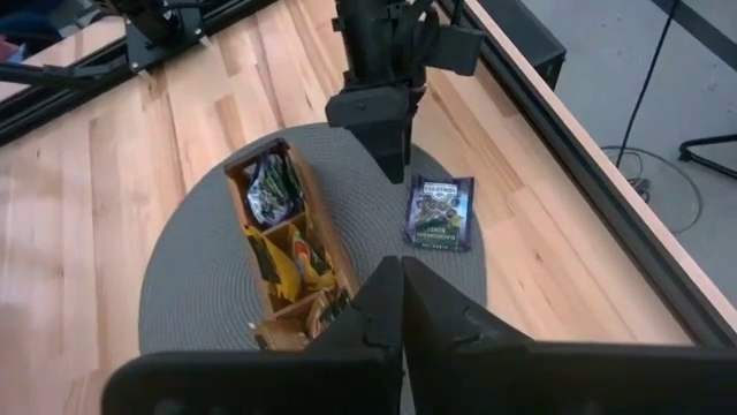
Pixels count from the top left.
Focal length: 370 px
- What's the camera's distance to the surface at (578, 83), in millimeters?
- 1290 millimeters
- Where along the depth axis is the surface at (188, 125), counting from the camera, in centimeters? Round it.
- 51 centimeters
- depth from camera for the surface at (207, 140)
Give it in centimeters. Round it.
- 49 centimeters
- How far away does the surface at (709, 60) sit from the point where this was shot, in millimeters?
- 1217 millimeters
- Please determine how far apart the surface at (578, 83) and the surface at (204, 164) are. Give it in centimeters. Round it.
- 131 centimeters
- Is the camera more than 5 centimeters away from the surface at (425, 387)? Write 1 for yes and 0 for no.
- 1
